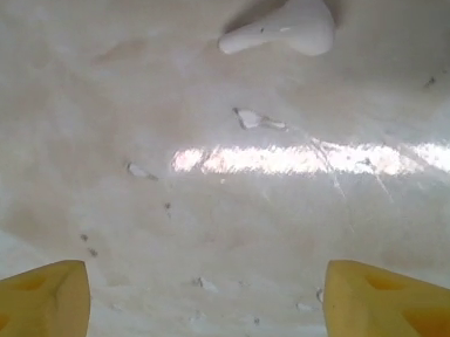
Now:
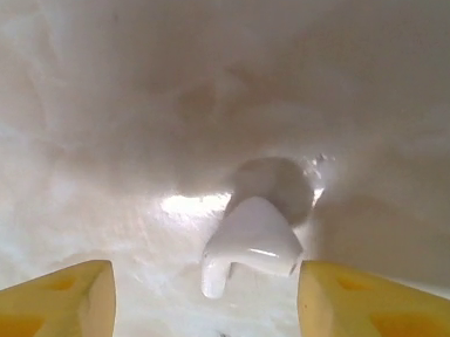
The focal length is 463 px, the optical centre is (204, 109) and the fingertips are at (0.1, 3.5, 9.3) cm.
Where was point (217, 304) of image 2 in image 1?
[233, 78]
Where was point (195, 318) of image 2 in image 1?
[212, 95]
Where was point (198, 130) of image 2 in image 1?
out of view
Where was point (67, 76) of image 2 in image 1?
out of view
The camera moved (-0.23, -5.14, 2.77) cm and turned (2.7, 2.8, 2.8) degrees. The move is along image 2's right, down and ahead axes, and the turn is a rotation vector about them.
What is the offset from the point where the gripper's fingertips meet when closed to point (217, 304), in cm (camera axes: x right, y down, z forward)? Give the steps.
Match in image 1: (233, 78)
Lens distortion: small
Without the rotation = (233, 78) rotated by (-2.7, -2.8, -2.8) degrees = (209, 99)
Parallax in y = 99 - 304 = -205 px
Pixels from centre = 99 - 109 = -10 px
Depth = (focal length * move down - pixels from centre * move ahead) / parallax = (463 * (-5.14) - (-10) * 2.77) / (-205) = (-2379.82 - (-27.7)) / (-205) = -2352.12 / (-205) = 11.5 cm
Right of the camera = (x - centre x) * depth / focal length = (217 - 204) * 11.5 / 463 = 0.3 cm
Down from the camera = (y - centre y) * depth / focal length = (304 - 109) * 11.5 / 463 = 4.8 cm
From the fingertips = (right, down, depth) - fingertips = (0.3, 4.8, 11.5) - (0.1, 3.5, 9.3) = (0.2, 1.3, 2.2) cm
Between the fingers? no
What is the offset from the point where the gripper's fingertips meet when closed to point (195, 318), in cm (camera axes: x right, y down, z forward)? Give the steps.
Match in image 1: (212, 95)
Lens distortion: small
Without the rotation = (212, 95) rotated by (-2.7, -2.8, -2.8) degrees = (189, 117)
Parallax in y = 117 - 318 = -201 px
Pixels from centre = 117 - 109 = 8 px
Depth = (focal length * move down - pixels from centre * move ahead) / parallax = (463 * (-5.14) - 8 * 2.77) / (-201) = (-2379.82 - 22.16) / (-201) = -2401.98 / (-201) = 12.0 cm
Right of the camera = (x - centre x) * depth / focal length = (195 - 204) * 12.0 / 463 = -0.2 cm
Down from the camera = (y - centre y) * depth / focal length = (318 - 109) * 12.0 / 463 = 5.4 cm
From the fingertips = (right, down, depth) - fingertips = (-0.2, 5.4, 12.0) - (0.1, 3.5, 9.3) = (-0.3, 1.9, 2.7) cm
Between the fingers? no
